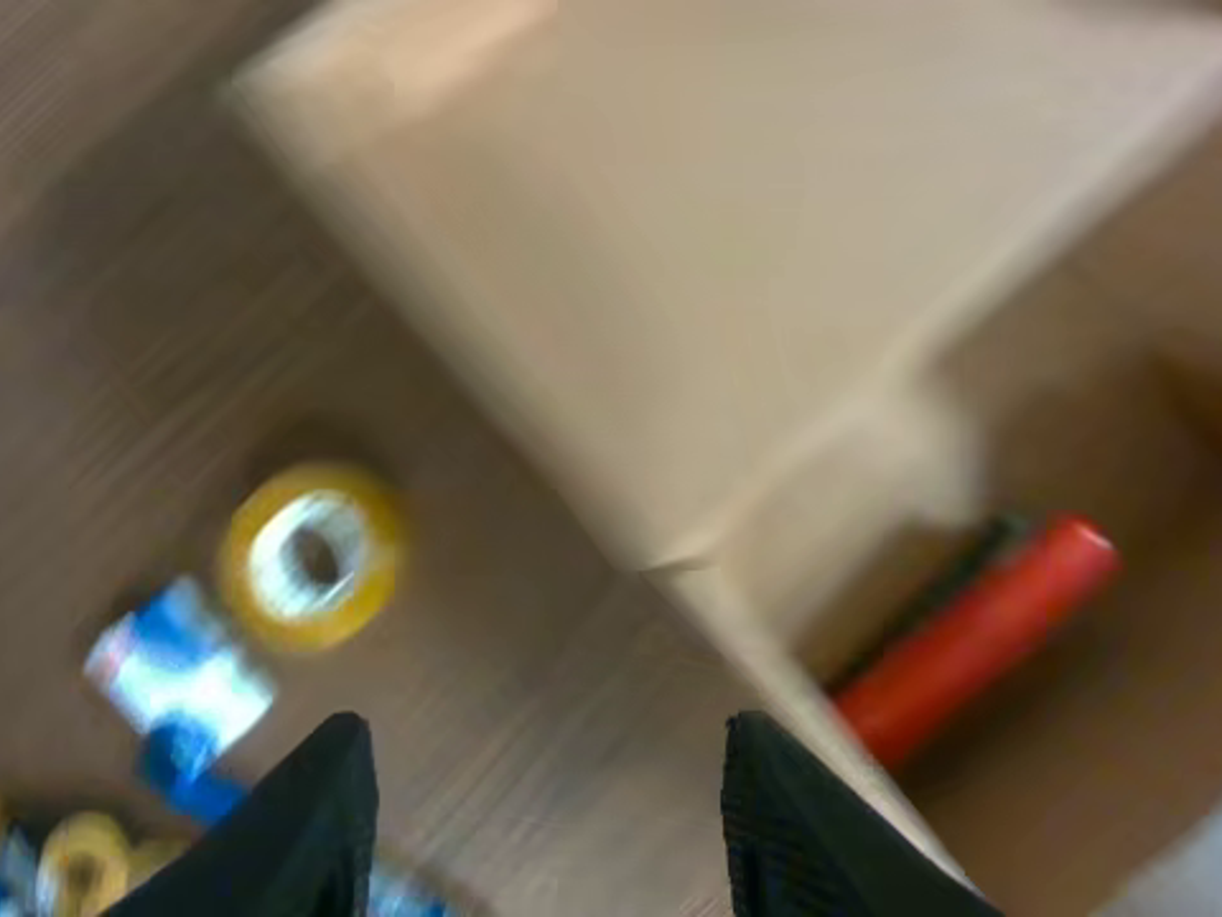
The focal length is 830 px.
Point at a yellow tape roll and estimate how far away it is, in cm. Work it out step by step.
Location: (311, 556)
Edge pixels: (244, 624), (381, 487)
Apparent size = √((381 − 244)² + (624 − 487)²) = 194 px
Physical size ≈ 6.3 cm
Depth = focal length × physical size ÷ apparent size = 830 × 6.3 ÷ 194 = 27.0 cm
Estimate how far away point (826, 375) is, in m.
0.194
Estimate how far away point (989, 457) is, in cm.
29.7
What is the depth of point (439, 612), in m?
0.287
